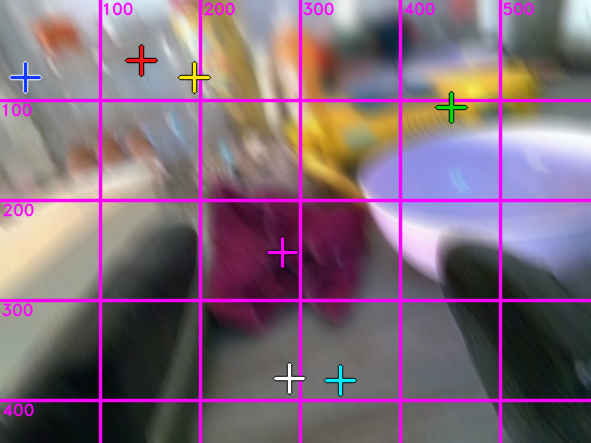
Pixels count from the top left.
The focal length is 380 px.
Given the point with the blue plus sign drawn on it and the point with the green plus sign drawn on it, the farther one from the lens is the point with the blue plus sign drawn on it.
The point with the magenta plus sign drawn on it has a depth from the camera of two hundred forty-one millimetres.
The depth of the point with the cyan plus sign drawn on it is one hundred seventy-nine millimetres.
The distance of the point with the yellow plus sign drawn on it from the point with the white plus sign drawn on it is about five hundred fifty-two millimetres.
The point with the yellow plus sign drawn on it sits six hundred ten millimetres from the camera.
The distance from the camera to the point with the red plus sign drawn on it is six hundred eighteen millimetres.
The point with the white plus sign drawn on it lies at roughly one hundred eighty-seven millimetres from the camera.
